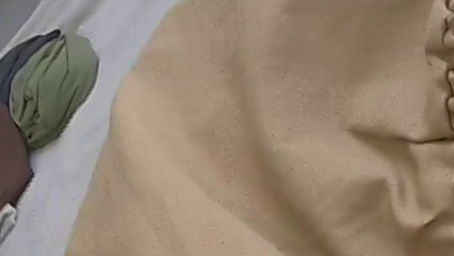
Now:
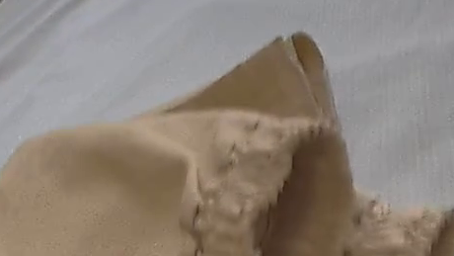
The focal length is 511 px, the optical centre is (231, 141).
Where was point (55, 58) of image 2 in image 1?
out of view
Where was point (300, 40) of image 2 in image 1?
out of view
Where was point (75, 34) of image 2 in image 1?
out of view
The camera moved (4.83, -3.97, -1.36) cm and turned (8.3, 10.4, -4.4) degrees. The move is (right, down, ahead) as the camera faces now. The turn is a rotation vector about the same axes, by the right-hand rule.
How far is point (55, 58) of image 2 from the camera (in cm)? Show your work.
Same point in image 1: out of view, so can't triangulate
Depth ~ 51.5 cm
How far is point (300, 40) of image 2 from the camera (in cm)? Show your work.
Same point in image 1: out of view, so can't triangulate
Depth ~ 22.8 cm
